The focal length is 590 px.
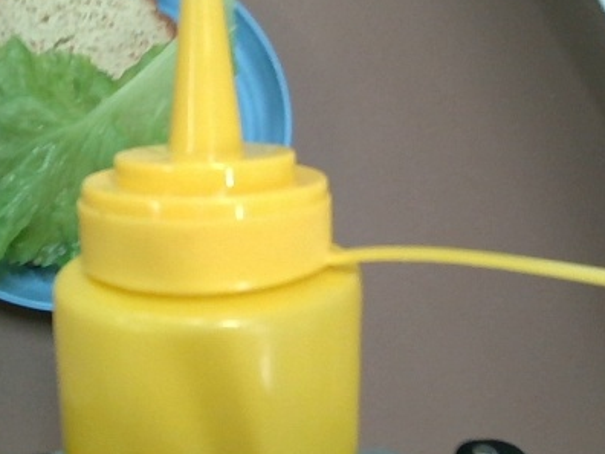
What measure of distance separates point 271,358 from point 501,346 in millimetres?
288

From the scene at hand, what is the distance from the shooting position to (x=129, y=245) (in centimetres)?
8.4

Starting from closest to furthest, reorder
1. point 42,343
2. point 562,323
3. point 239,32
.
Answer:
point 42,343
point 239,32
point 562,323

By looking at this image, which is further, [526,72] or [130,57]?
[526,72]

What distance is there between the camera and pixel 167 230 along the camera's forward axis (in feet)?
0.271

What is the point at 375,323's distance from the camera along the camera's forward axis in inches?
12.88

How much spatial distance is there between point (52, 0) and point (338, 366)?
28.2 cm

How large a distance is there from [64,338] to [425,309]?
0.271m

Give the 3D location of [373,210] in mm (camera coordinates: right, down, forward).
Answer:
(41, -10, 344)

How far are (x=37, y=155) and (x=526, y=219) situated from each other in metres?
0.281

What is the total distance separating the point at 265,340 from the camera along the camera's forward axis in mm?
84

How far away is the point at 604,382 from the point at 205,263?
34.2 cm

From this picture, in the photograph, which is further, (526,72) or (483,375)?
(526,72)

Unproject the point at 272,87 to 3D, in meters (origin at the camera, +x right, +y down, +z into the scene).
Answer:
(-0.016, -0.075, 0.317)

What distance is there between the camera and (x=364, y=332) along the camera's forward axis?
0.324 m

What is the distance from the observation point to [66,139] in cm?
25.9

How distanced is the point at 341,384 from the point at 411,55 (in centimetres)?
32.1

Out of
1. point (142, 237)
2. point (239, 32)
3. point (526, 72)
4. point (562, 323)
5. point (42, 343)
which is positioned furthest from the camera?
point (526, 72)

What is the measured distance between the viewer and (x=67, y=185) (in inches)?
10.36

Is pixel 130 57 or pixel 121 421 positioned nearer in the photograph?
pixel 121 421

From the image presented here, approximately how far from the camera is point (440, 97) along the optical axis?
0.378 metres

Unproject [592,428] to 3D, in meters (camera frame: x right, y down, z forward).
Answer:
(0.164, 0.114, 0.345)

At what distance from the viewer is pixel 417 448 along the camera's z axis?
1.035ft
